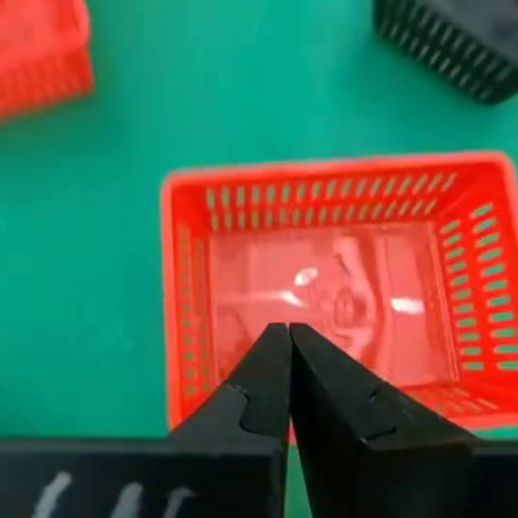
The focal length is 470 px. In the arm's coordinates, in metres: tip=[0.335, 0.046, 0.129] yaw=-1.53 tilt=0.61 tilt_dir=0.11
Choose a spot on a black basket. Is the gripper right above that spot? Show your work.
Black basket: pixel (500, 45)
Going straight down, the gripper lands at: (275, 360)
Error right in the picture ≈ 0.105 m
Error up in the picture ≈ 0.142 m
Picture right, in the arm's axes = (cos(yaw), sin(yaw)) = (cos(-1.53), sin(-1.53)) = (0.041, -0.999)
Picture up, in the arm's axes = (-sin(yaw), cos(yaw)) = (0.999, 0.041)
Move = error right × picture right + error up × picture up = 0.105 × (0.041, -0.999) + 0.142 × (0.999, 0.041) = (0.146, -0.099) m
Goal = tip + move = (0.335, 0.046) + (0.146, -0.099) = (0.481, -0.053) m
Distance to move = √(0.146² + (-0.099)²) = 0.176 m
Lined up (within 0.02 m)? 0.176 ≥ 0.02, so no
